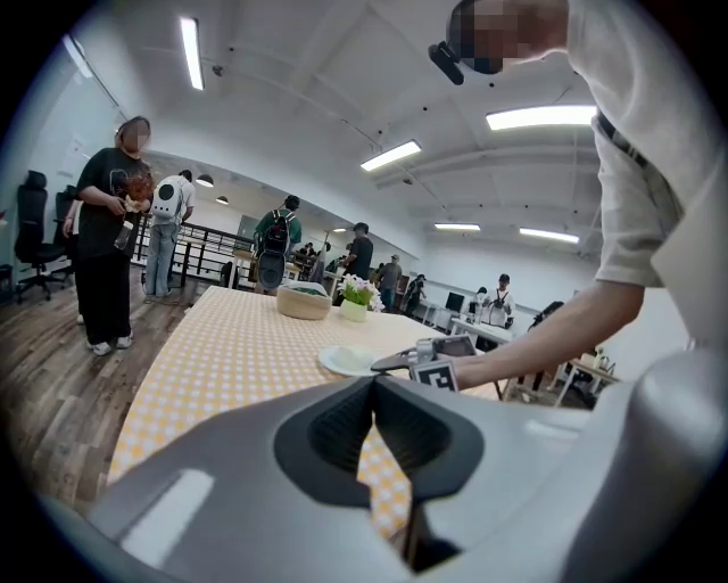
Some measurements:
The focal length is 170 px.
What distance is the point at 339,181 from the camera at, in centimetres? approx. 356.4 cm
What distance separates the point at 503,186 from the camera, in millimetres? approx. 2490 mm
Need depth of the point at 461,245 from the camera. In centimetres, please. approx. 482.8 cm
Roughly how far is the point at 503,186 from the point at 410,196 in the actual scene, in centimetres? approx. 229.4 cm
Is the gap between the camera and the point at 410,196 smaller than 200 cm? no
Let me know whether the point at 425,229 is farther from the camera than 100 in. yes
